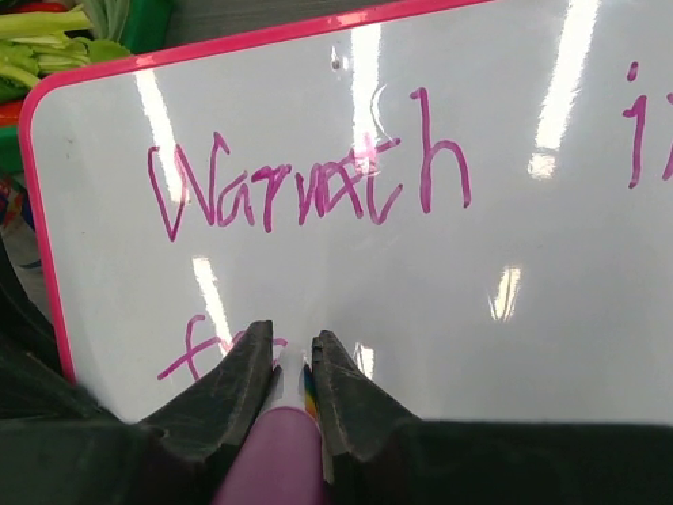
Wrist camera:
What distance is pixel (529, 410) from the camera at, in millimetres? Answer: 197
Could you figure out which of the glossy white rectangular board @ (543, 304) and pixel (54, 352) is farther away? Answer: pixel (54, 352)
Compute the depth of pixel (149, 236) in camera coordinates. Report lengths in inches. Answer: 8.7
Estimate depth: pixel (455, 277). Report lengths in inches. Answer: 7.8
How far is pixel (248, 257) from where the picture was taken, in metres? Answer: 0.213
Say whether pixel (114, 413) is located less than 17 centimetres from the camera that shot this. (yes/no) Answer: No.
